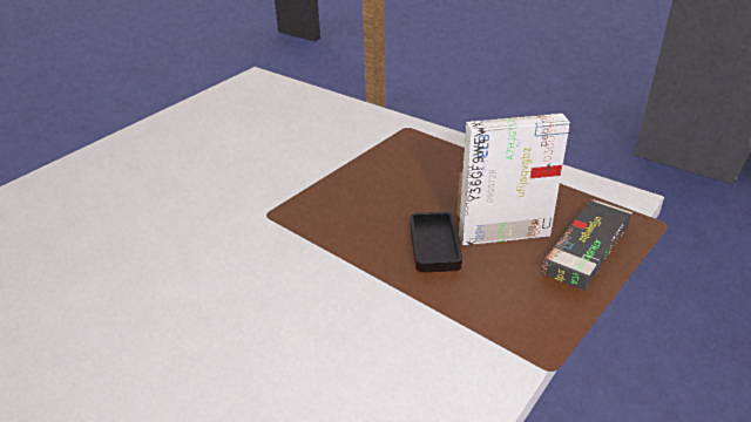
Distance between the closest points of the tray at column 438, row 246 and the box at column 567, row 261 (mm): 87
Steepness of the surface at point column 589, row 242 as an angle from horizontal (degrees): 0
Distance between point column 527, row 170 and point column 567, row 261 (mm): 108
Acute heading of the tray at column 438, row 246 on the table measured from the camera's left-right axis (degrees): 88
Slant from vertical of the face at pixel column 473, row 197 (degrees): 0
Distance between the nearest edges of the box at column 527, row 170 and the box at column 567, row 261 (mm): 19
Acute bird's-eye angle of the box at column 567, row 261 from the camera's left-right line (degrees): 54
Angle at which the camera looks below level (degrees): 36
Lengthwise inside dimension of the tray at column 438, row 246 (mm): 87
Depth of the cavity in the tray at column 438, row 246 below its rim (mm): 10
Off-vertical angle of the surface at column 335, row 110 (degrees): 90
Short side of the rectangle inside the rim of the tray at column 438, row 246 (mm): 44
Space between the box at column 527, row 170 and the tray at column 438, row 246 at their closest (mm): 5
